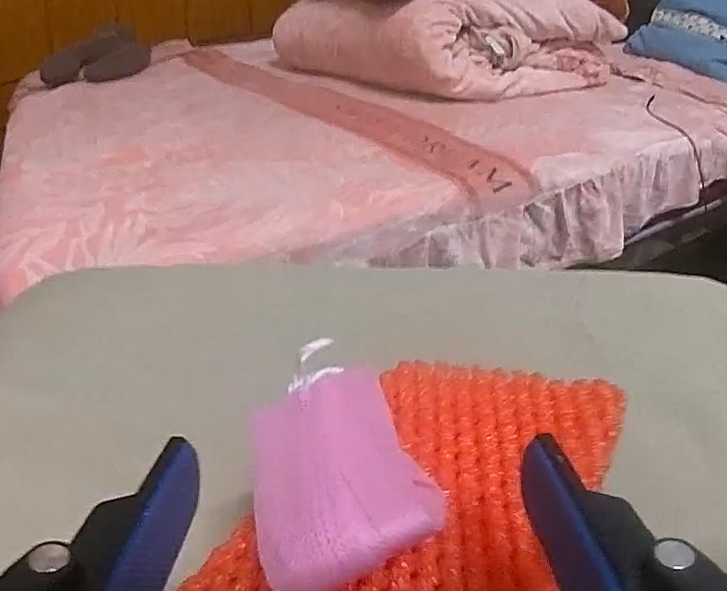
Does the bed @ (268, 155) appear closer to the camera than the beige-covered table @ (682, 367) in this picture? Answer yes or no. no
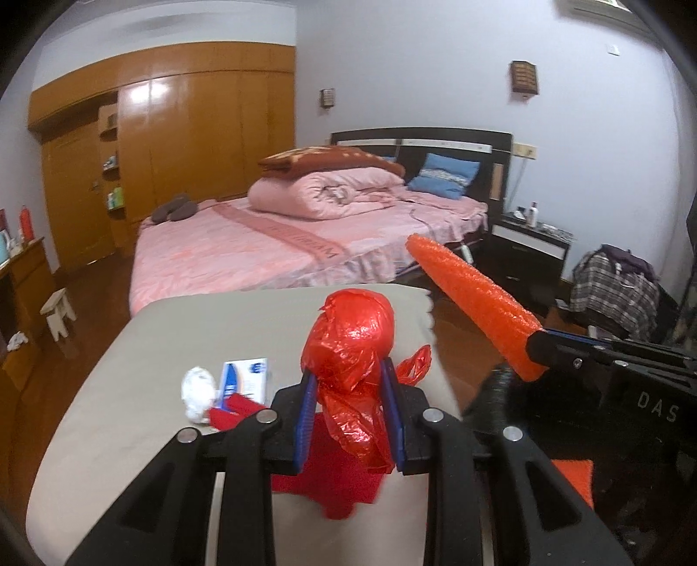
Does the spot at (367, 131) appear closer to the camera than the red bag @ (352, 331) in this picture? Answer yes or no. no
